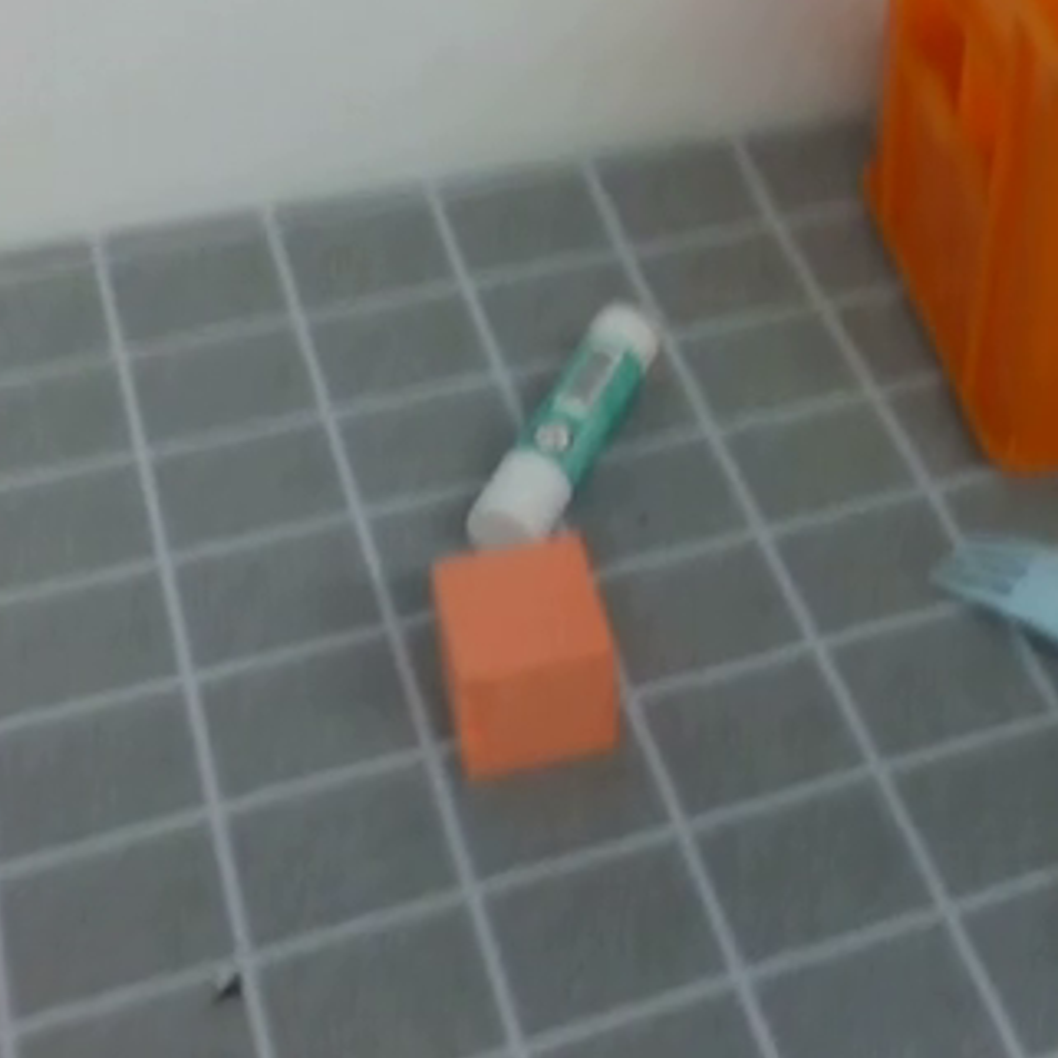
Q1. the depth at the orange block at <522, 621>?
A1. The orange block at <522, 621> sits about 46.4 centimeters away.

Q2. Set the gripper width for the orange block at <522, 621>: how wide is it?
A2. Just about 4.0 centimeters.

